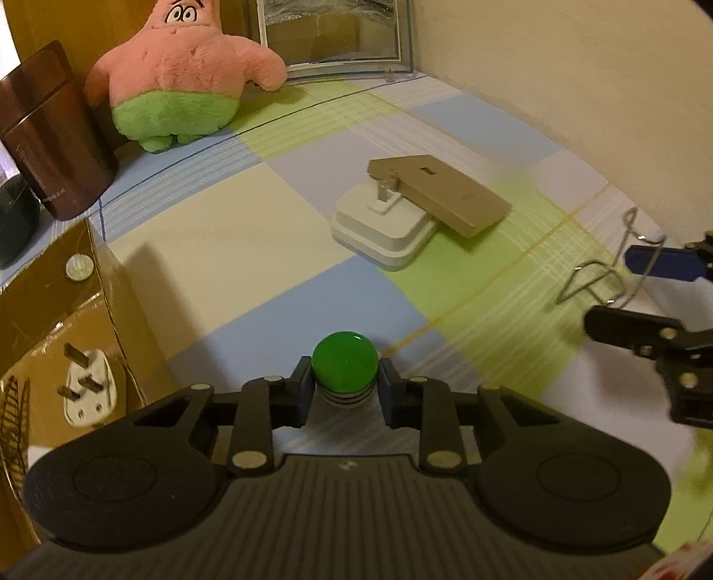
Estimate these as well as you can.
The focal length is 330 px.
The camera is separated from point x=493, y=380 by 173 mm.
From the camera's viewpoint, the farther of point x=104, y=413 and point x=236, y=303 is point x=236, y=303.
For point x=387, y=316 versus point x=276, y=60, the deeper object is point x=276, y=60.
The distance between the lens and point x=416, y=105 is 351 mm.
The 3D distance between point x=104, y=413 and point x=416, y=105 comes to 418 mm.
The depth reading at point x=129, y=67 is 232 mm.
